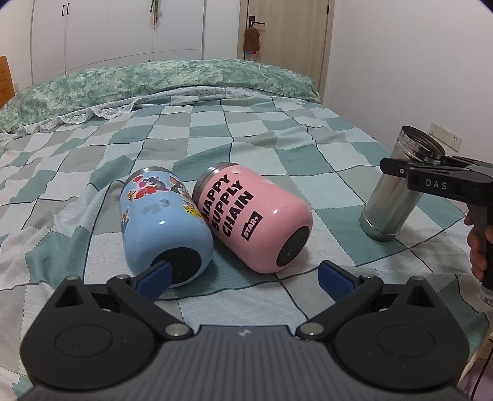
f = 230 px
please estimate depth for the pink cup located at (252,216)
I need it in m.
Close to 0.195 m.
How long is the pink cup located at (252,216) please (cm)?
12.9 cm or so.
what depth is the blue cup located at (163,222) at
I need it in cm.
I'd say 17.2 cm.
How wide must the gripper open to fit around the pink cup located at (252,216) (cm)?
That'd be about 7.5 cm.
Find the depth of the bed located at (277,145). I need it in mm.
486 mm.
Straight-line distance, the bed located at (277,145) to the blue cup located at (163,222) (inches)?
approx 14.5 in
